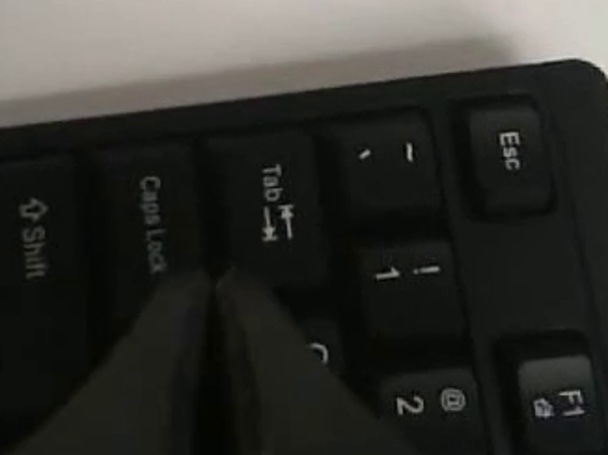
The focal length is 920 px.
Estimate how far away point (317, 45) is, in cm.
16.9
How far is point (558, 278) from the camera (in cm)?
14.2
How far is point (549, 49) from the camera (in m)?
0.170
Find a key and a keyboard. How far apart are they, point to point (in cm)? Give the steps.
Key: pixel (265, 170), depth ~ 14.5 cm
Keyboard: pixel (439, 222), depth ~ 14.3 cm
Gap in the image plane ~ 2.8 cm
Depth gap = 14.5 - 14.3 = 0.2 cm
Total distance = sqrt(gap in the image plane**2 + depth gap**2) = sqrt(2.8**2 + 0.2**2) = 2.8 cm
